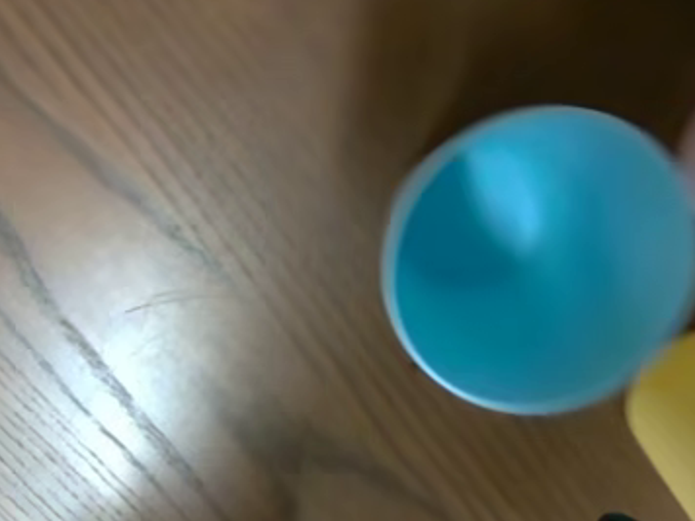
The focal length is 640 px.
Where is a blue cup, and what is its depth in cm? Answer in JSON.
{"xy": [545, 246], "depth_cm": 22.9}
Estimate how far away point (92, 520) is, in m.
0.29
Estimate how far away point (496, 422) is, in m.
0.26
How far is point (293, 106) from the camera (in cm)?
22.8
